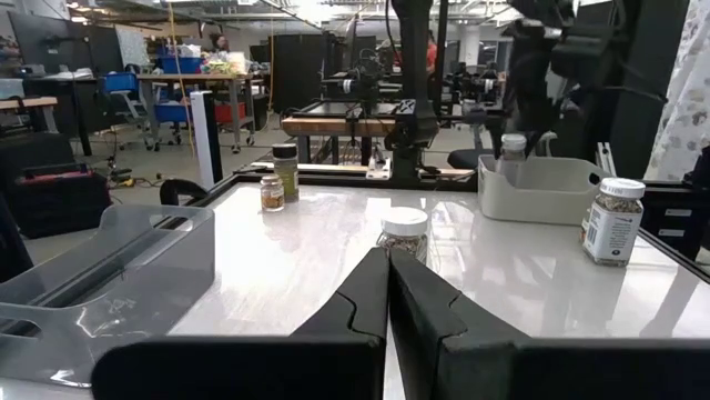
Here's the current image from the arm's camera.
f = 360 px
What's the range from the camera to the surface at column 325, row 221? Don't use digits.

sixty centimetres

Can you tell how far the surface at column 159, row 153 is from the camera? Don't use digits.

four hundred twenty-one centimetres

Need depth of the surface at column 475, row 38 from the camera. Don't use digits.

three hundred forty-six centimetres

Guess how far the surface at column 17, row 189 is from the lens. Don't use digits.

two hundred thirty-two centimetres

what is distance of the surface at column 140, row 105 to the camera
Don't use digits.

three hundred ninety-one centimetres

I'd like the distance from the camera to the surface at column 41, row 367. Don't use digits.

twenty-seven centimetres

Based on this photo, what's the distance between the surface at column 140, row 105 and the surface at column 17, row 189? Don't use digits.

one hundred eighty-eight centimetres

